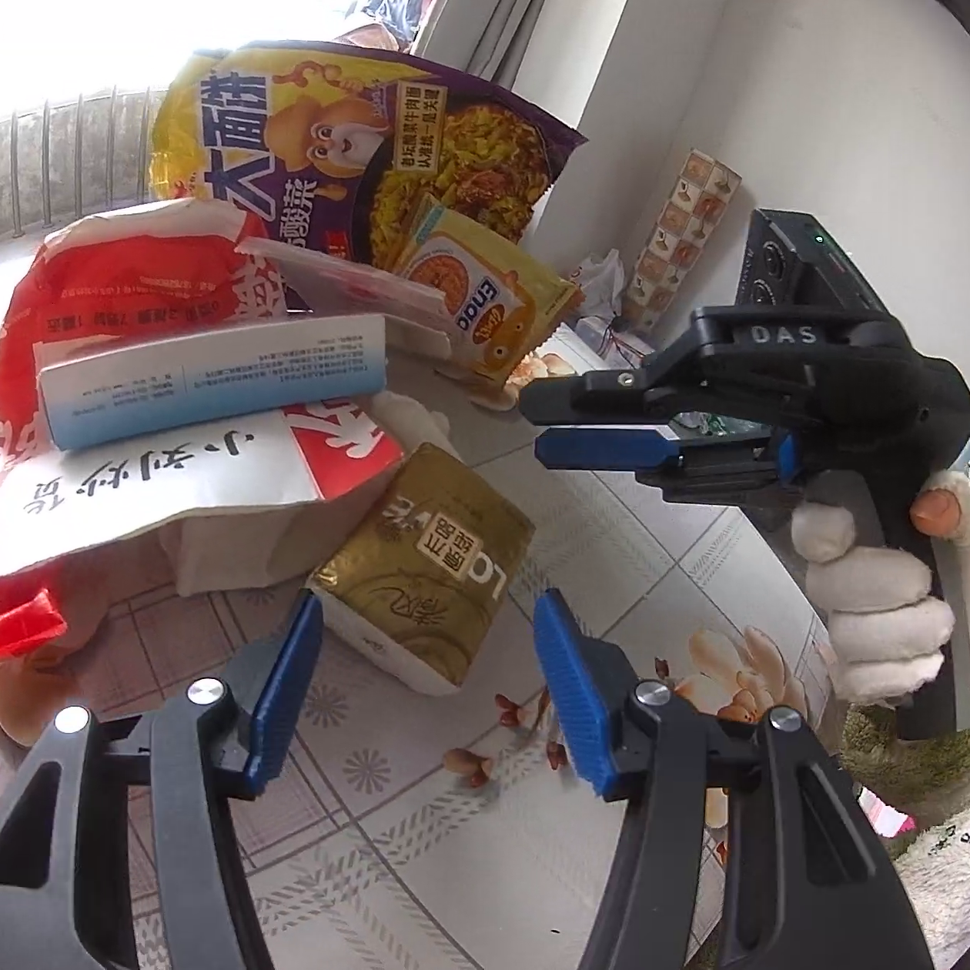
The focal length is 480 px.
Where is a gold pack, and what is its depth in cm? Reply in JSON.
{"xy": [430, 563], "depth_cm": 14.3}
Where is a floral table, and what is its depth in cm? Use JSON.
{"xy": [392, 801], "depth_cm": 12.1}
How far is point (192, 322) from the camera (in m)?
0.19
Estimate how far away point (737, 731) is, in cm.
6.6
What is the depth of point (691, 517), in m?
0.25
